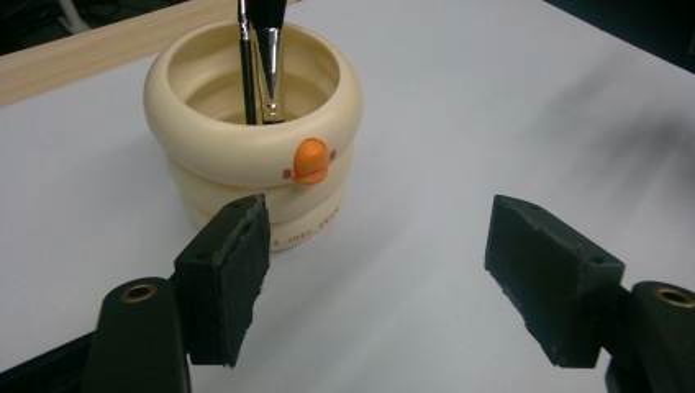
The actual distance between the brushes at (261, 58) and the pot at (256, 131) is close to 5.8 cm.
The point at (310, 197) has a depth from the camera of 18.3 cm.
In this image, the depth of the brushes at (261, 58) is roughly 18.0 cm.
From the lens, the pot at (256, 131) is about 14.3 cm away.
